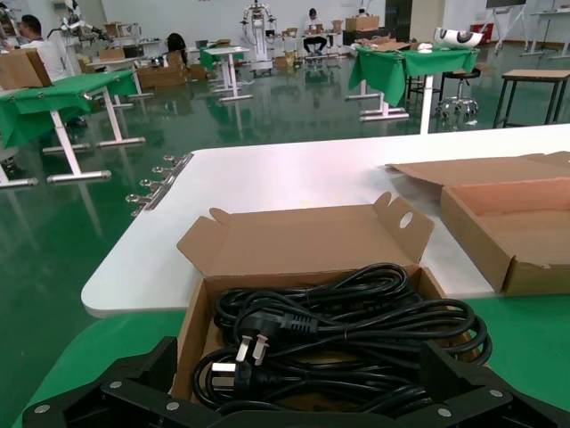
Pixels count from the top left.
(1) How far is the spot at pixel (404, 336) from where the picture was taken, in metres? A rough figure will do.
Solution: around 0.29 m
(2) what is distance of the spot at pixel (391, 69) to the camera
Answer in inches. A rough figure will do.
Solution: around 111 in
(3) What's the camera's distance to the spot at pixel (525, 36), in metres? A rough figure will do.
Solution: around 5.55 m
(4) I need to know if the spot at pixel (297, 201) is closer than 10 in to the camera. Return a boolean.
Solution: false
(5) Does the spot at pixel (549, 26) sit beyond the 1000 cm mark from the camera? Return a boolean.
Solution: false
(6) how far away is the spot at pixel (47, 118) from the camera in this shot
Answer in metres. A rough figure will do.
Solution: around 2.84 m
